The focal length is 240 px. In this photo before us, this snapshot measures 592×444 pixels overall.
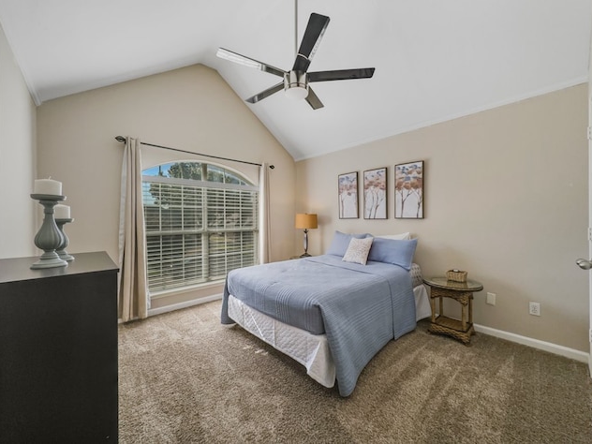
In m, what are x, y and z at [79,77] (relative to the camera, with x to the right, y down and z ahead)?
(-2.14, -1.43, 2.42)

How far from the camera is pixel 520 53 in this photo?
2.17 meters

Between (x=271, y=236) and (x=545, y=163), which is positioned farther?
(x=271, y=236)

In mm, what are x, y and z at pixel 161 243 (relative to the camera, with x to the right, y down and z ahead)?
(-1847, 290, 3371)

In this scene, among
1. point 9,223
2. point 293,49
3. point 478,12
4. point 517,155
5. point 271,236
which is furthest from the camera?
point 271,236

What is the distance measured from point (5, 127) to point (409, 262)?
143 inches

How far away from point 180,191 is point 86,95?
1426 millimetres

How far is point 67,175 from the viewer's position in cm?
266

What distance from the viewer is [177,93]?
3403 millimetres

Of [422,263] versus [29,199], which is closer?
[29,199]

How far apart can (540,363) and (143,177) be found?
4.54 m

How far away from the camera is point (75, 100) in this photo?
270 cm

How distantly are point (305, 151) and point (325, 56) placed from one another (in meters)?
1.83

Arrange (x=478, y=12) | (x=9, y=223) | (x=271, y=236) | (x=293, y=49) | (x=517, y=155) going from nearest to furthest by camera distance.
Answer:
(x=9, y=223) < (x=478, y=12) < (x=517, y=155) < (x=293, y=49) < (x=271, y=236)

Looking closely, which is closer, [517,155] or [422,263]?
[517,155]

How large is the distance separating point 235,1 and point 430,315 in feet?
13.0

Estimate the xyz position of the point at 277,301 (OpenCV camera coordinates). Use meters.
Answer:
(-0.15, 0.67, 2.07)

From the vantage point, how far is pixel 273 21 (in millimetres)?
2683

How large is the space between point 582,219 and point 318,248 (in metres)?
3.21

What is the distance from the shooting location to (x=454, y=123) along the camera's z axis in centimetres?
286

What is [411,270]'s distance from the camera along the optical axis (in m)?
2.88

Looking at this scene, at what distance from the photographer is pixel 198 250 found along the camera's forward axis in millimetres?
3707

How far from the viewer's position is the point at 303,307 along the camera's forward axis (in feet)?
6.09
